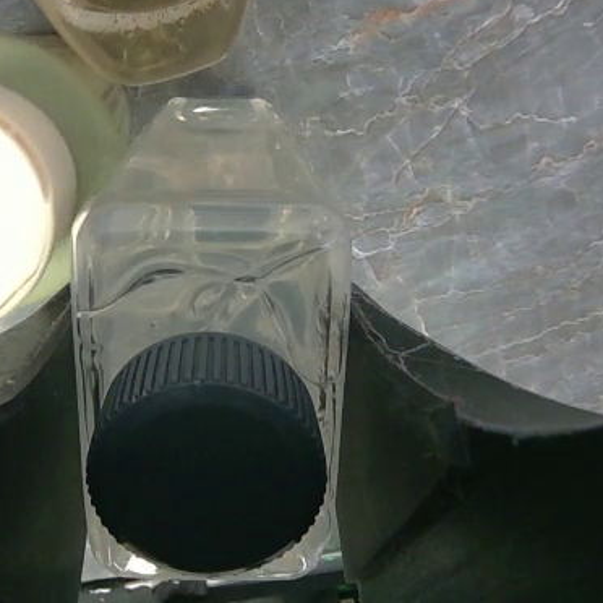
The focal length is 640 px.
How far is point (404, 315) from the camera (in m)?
0.309
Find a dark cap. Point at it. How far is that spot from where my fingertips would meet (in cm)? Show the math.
Where the fingertips would meet: at (212, 287), depth ≈ 14.9 cm
Dark cap: at (208, 480), depth ≈ 8.9 cm
Ahead = object depth - fingertip depth = 8.9 - 14.9 = -6.0 cm
Right of the fingertips ≈ 0.0 cm
Down from the fingertips ≈ 2.1 cm
Straight-line distance = √(ahead² + right² + down²) = √((-6.0)² + 0.0² + 2.1²) = 6.4 cm
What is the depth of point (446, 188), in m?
0.295
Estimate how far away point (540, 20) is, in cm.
27.9
